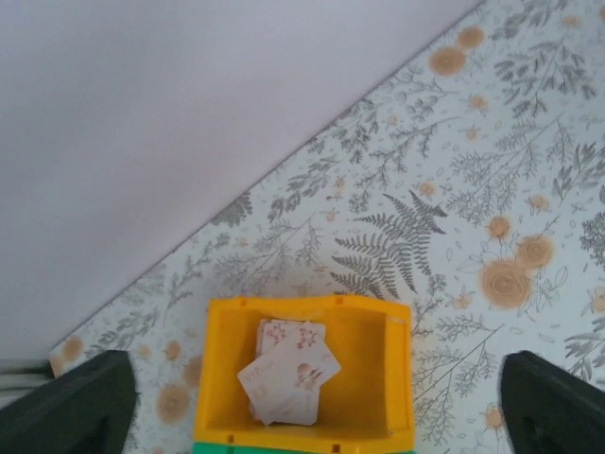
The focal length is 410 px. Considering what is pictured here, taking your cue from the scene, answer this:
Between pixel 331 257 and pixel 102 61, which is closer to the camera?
pixel 102 61

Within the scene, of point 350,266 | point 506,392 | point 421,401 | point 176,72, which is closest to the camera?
point 506,392

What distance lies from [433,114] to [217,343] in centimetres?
33.4

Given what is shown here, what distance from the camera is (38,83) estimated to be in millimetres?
273

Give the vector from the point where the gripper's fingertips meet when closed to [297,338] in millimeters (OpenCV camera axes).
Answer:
(-9, 70, 288)

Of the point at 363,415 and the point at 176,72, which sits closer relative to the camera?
the point at 176,72

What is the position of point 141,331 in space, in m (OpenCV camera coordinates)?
(-0.189, 0.123, 0.482)

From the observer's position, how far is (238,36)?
0.335m

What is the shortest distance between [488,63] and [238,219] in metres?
0.339

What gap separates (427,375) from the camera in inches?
14.87

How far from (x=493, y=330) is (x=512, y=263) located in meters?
0.067

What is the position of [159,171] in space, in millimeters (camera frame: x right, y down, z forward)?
(-139, -54, 399)

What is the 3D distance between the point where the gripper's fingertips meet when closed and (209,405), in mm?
294

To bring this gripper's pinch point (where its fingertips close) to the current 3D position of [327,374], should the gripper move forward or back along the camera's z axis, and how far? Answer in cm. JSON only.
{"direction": "forward", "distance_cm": 27.0}

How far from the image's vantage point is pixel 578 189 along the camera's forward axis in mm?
388

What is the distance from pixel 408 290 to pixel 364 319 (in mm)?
54

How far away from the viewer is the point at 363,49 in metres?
0.437

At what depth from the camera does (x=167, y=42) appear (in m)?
0.303

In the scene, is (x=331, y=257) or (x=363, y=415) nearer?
(x=363, y=415)

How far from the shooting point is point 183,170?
418 millimetres

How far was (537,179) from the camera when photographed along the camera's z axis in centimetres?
40.3

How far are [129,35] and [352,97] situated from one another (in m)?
0.273

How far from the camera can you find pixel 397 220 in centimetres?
43.2

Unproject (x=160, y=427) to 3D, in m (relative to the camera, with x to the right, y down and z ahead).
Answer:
(-0.152, 0.215, 0.438)

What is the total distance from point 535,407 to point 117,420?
86mm

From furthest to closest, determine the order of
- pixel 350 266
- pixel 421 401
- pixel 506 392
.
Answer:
pixel 350 266 > pixel 421 401 > pixel 506 392

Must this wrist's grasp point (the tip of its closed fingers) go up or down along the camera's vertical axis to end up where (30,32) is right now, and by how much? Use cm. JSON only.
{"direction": "up", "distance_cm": 15.2}
